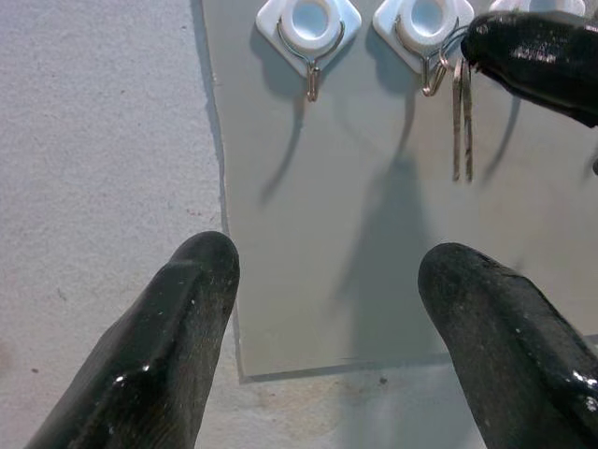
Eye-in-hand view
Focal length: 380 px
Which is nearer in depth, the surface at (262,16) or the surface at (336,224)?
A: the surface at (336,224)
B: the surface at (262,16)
B
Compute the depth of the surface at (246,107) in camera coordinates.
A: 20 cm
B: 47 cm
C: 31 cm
A
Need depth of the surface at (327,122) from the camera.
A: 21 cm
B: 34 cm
A
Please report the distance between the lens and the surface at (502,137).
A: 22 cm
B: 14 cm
A
